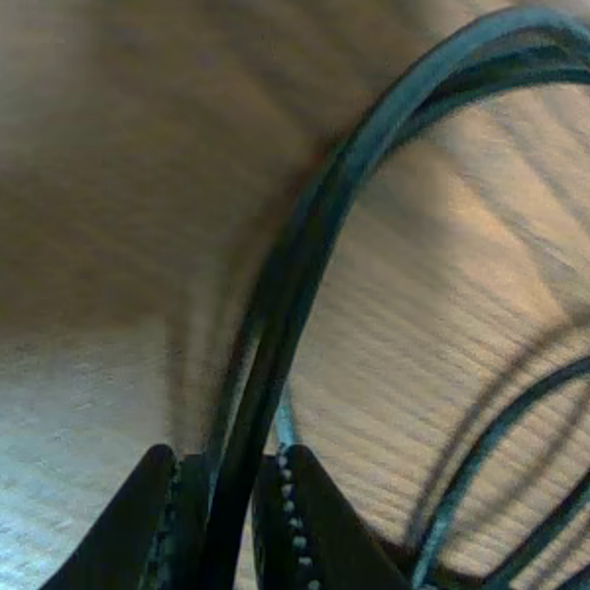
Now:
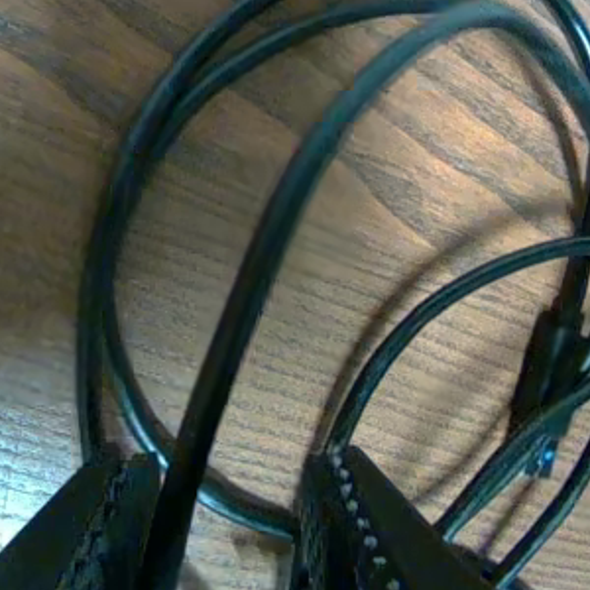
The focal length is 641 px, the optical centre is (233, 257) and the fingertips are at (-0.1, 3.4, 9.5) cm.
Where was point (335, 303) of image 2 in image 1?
[469, 357]
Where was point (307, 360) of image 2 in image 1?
[436, 409]
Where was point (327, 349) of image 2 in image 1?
[456, 401]
